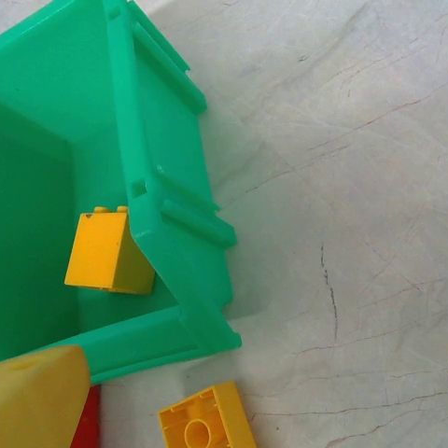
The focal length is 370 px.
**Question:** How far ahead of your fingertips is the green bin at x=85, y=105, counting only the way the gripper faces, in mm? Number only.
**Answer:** 172

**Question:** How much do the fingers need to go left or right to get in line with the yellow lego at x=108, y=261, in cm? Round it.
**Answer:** left by 8

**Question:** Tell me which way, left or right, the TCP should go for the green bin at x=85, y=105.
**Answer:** left

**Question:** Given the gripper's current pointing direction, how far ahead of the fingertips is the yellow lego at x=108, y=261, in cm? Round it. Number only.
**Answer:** 9

